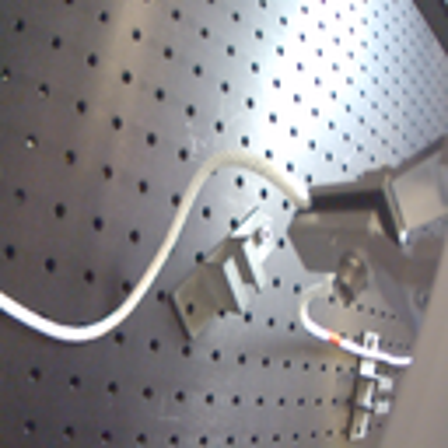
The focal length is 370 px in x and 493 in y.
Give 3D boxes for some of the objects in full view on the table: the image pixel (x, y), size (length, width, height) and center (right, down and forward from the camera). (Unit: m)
- silver metal bracket: [218, 285]; [0.093, 0.031, 0.030]; [0.009, 0.023, 0.256] m

